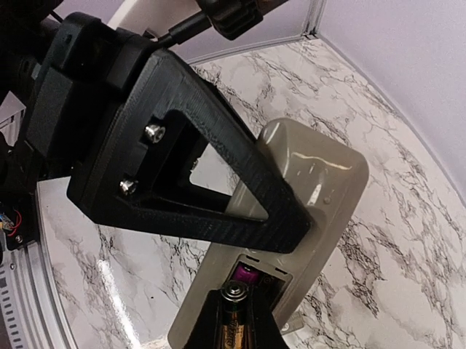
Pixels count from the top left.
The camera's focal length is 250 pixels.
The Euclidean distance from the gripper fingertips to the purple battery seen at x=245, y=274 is 0.01 meters.
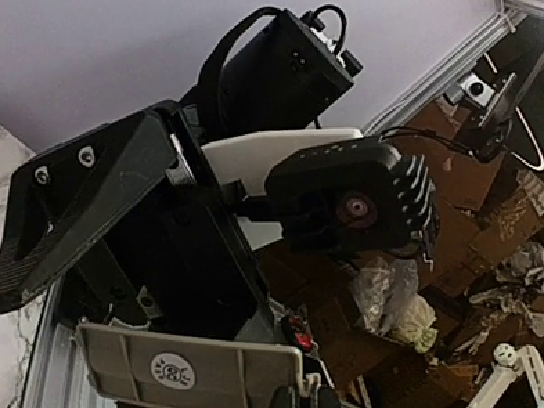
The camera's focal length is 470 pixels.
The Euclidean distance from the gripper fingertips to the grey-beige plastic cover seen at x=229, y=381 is 0.02 meters.
